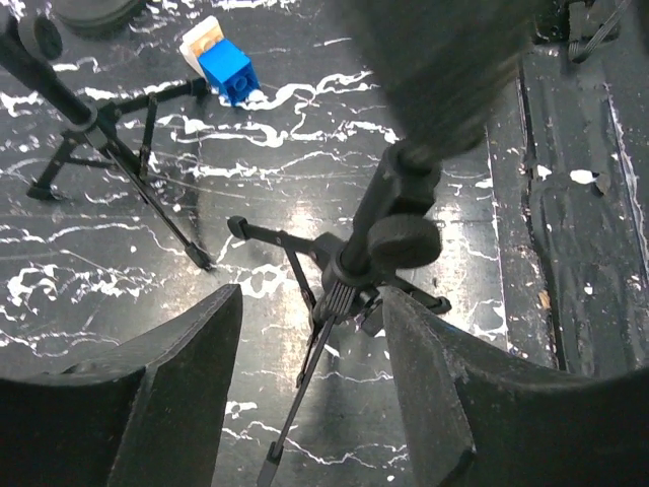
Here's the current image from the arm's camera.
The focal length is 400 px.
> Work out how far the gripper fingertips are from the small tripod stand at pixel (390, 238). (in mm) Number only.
39
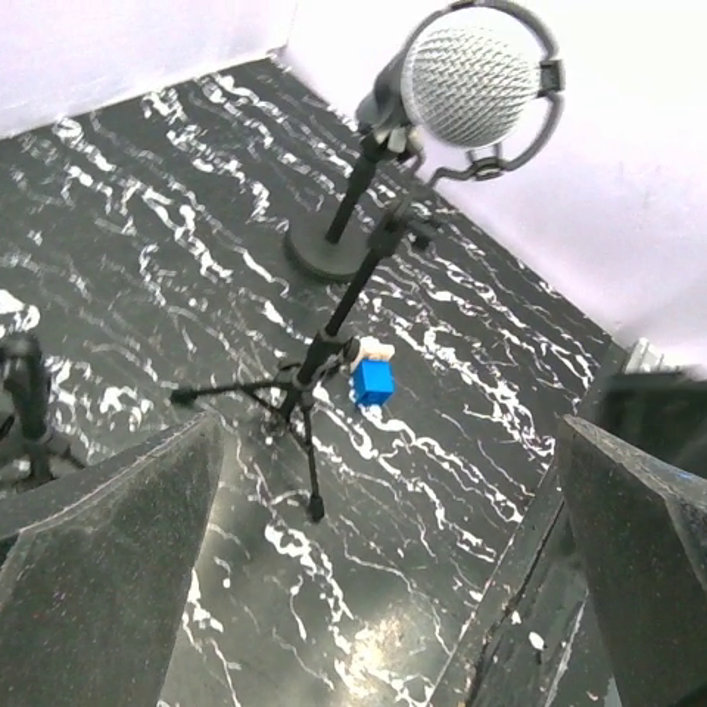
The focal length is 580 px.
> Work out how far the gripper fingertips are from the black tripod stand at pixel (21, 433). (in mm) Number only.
344
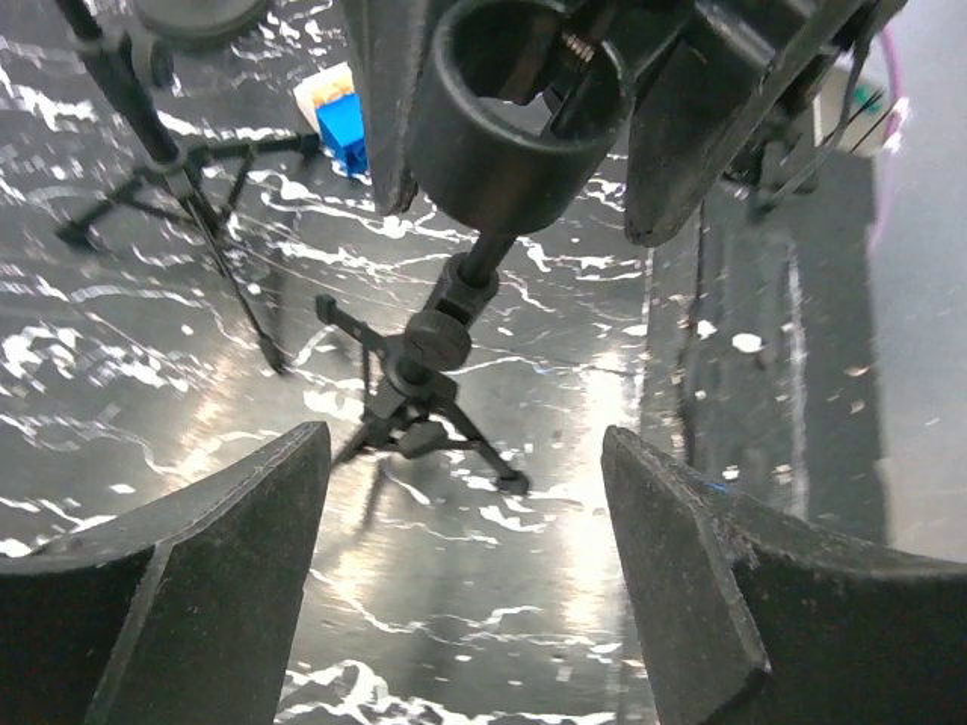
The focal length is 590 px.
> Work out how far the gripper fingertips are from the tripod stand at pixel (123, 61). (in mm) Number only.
237
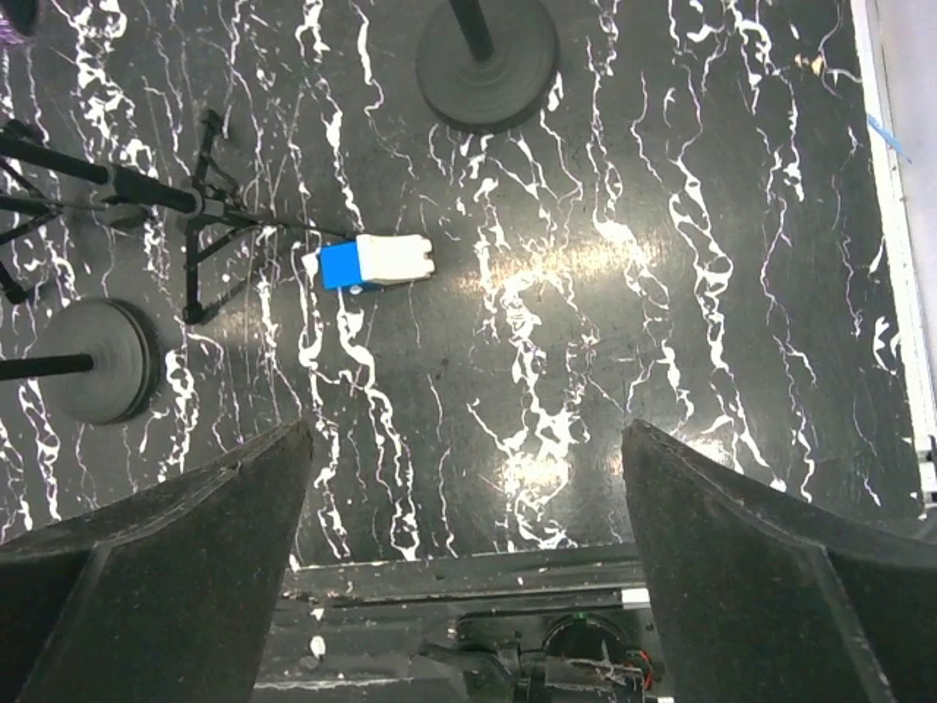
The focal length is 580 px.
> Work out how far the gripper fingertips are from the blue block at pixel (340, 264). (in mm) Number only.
316
